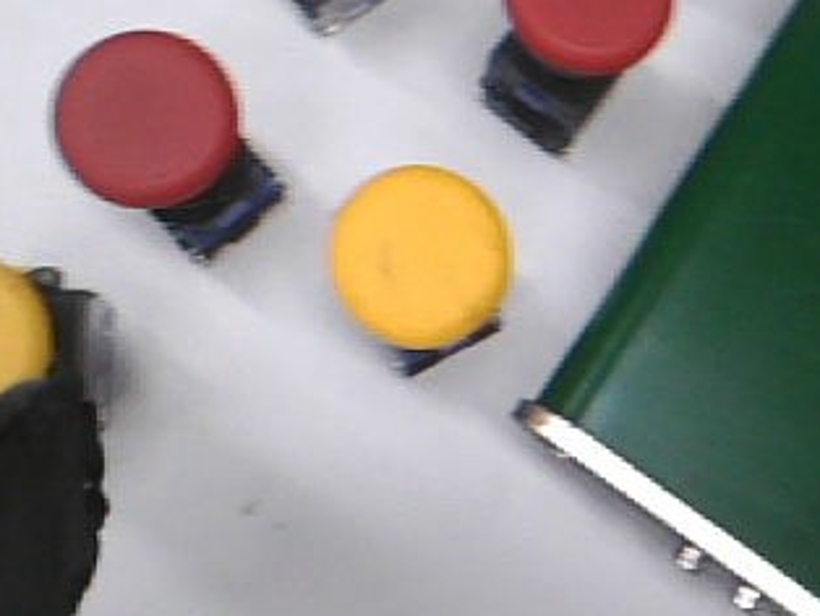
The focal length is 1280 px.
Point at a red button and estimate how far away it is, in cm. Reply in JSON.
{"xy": [147, 108], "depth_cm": 26.5}
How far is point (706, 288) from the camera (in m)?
0.271
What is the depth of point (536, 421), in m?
0.264
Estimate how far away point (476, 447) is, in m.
0.328
